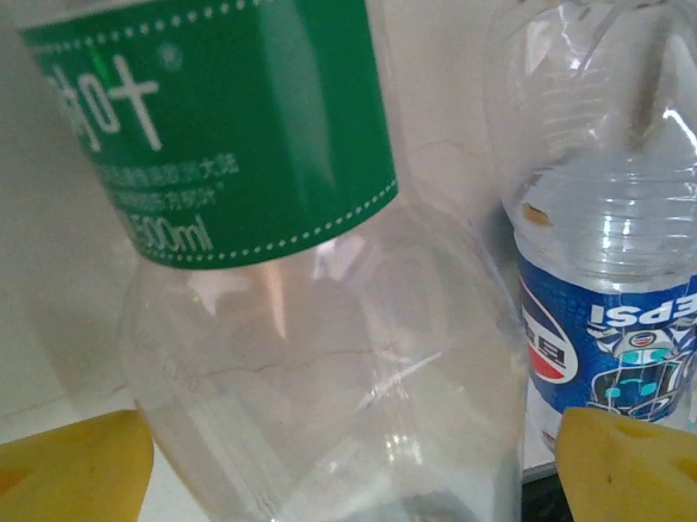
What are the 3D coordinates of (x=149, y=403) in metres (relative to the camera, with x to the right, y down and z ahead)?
(-0.043, 0.031, 0.100)

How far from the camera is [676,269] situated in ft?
0.363

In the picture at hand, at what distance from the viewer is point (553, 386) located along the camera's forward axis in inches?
6.24

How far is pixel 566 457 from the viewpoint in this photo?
9.0cm

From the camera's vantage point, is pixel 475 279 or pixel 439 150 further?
pixel 475 279

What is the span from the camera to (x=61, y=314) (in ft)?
0.288

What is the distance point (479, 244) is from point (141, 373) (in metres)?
0.106

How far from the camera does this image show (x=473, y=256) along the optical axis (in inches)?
5.99

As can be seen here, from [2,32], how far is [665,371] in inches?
6.75

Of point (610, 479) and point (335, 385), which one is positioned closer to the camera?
point (610, 479)

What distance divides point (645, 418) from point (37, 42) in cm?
18.4

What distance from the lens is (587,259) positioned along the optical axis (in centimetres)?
11.6

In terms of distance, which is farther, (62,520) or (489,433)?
(489,433)

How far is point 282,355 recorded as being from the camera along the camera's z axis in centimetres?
11.0

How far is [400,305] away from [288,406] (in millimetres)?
44

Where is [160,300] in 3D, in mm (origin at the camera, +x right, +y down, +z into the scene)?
(-38, 8, 93)

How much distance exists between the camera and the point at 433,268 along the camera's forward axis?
0.461 ft
